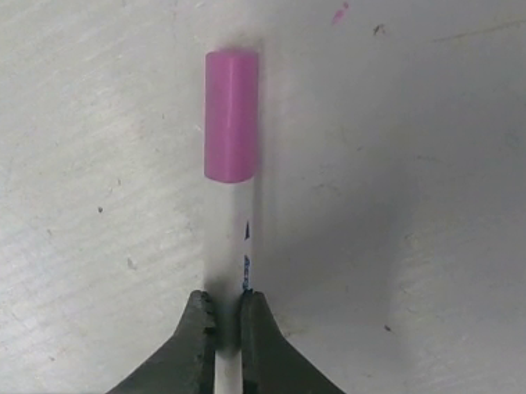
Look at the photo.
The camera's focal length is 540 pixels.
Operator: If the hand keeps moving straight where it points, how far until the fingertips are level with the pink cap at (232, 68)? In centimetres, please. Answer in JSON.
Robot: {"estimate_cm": 3.0}
